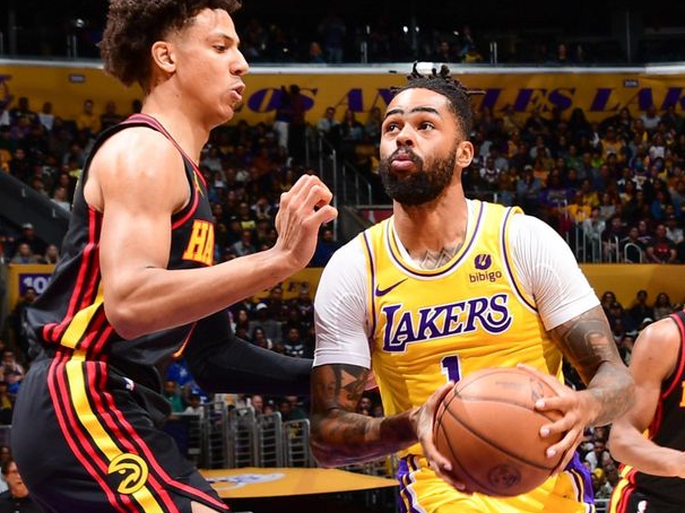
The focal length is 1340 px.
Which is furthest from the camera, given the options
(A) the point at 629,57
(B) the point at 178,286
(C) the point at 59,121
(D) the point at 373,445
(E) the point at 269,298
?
(A) the point at 629,57

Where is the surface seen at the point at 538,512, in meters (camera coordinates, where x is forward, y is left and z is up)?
(4.47, -0.66, -0.86)

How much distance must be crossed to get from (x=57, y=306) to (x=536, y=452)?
4.81 ft

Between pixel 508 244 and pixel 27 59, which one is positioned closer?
pixel 508 244

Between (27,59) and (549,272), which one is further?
(27,59)

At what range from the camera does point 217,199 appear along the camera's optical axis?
2244 cm

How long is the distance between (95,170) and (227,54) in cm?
69

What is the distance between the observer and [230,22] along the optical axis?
4384 millimetres

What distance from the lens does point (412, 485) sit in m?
4.68

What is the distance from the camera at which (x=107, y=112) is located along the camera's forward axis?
2457cm

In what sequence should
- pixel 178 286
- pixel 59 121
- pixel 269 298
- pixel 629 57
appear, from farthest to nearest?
pixel 629 57 → pixel 59 121 → pixel 269 298 → pixel 178 286

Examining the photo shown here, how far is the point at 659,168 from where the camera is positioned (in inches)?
990

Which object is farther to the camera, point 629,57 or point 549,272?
point 629,57

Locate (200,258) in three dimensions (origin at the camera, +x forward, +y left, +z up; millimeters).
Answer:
(4028, 426, -5)

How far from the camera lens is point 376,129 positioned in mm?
25089

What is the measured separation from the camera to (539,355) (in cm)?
468

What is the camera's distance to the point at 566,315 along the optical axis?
4.61 meters

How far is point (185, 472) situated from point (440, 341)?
115 cm

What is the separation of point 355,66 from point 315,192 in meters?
23.4

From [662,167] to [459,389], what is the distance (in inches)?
869

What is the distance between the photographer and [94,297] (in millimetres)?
3902

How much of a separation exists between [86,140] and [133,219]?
20.6 metres

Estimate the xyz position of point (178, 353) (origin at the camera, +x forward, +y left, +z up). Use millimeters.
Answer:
(4166, 511, -300)
